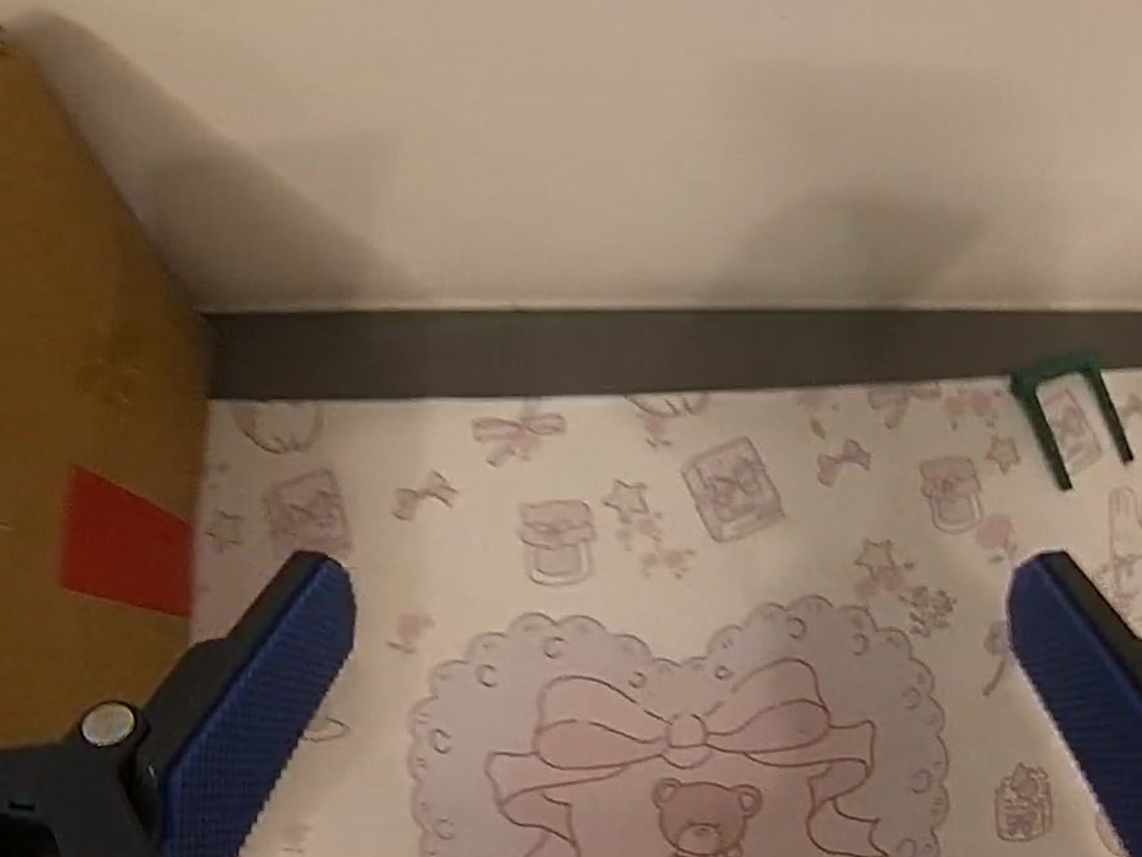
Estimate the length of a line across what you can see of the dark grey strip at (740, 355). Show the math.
True span ~ 3.8 cm
Edges: (740, 310), (740, 388)
Span in pixels = 388 - 310 = 78 px
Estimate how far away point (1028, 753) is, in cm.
29.7
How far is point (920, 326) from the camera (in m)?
0.387
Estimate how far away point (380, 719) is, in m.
0.279
